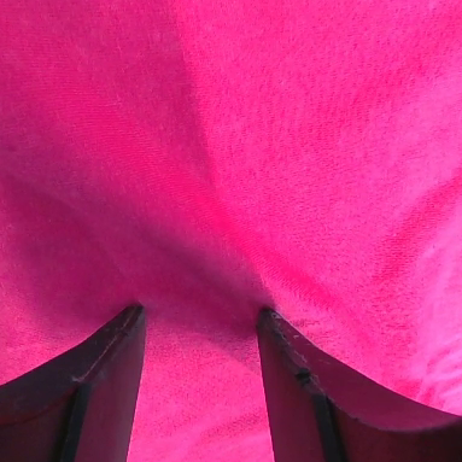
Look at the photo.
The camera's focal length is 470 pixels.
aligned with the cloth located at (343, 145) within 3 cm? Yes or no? No
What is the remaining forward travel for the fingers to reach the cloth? About 2.6 cm
